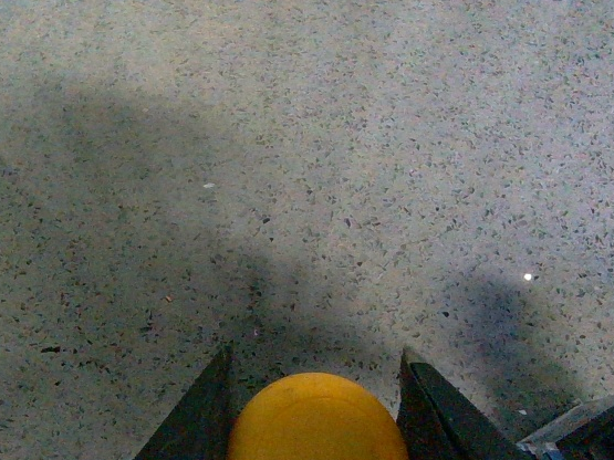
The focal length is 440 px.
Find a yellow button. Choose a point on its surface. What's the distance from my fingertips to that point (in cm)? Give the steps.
Where the fingertips would meet: pixel (311, 363), depth ~ 10.2 cm
Yellow button: pixel (319, 457), depth ~ 8.0 cm
Forward = object depth - fingertip depth = 8.0 - 10.2 = -2.2 cm
Right of the fingertips ~ 0.0 cm
Down from the fingertips ~ 1.3 cm
Total distance = sqrt(forward**2 + right**2 + down**2) = sqrt((-2.2)**2 + 0.0**2 + 1.3**2) = 2.6 cm
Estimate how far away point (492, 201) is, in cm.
19.4
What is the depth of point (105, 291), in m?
0.177
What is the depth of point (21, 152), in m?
0.209
